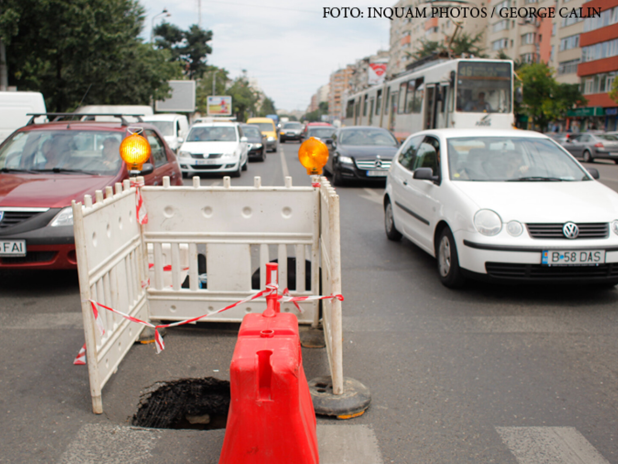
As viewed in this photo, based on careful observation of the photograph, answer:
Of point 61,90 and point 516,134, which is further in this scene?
point 61,90

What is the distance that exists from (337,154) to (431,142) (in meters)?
8.47

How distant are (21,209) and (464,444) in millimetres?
4281

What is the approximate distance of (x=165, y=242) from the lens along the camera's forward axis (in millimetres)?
4481

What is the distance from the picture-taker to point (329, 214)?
3.34m

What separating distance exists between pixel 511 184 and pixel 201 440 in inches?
171

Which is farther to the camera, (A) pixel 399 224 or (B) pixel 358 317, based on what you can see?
(A) pixel 399 224

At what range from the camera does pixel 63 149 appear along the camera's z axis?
257 inches

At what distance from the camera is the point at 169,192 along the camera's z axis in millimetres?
4460

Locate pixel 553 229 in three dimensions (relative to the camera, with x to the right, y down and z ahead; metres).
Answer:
(2.12, -0.02, 5.33)

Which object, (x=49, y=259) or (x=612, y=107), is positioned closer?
(x=49, y=259)

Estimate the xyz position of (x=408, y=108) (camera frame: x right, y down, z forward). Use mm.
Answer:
(3750, -4674, 22752)

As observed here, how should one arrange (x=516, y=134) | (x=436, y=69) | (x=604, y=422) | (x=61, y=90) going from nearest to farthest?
(x=604, y=422) < (x=516, y=134) < (x=436, y=69) < (x=61, y=90)

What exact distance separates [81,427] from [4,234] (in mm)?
2801

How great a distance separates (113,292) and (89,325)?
0.51 meters

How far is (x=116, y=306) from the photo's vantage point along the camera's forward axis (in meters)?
3.75

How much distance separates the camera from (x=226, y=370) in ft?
12.7

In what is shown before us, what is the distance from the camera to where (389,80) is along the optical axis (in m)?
26.5

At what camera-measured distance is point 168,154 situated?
8232mm

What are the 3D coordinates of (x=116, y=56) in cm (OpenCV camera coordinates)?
(-936, -848, 2838)

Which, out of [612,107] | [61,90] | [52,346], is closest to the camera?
[52,346]

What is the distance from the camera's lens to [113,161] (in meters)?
6.42

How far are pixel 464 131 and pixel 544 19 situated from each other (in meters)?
62.4
